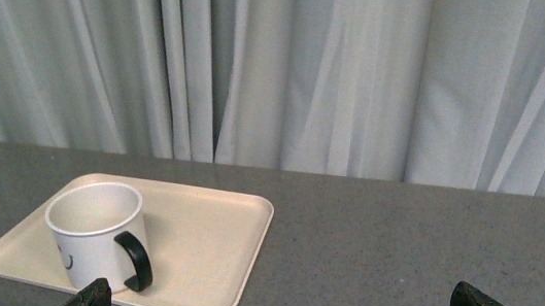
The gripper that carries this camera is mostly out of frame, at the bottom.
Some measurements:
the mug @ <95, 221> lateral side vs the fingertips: Left.
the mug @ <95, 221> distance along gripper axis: 309 millimeters.
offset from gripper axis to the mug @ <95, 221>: Left by 179 millimeters, down by 179 millimeters.
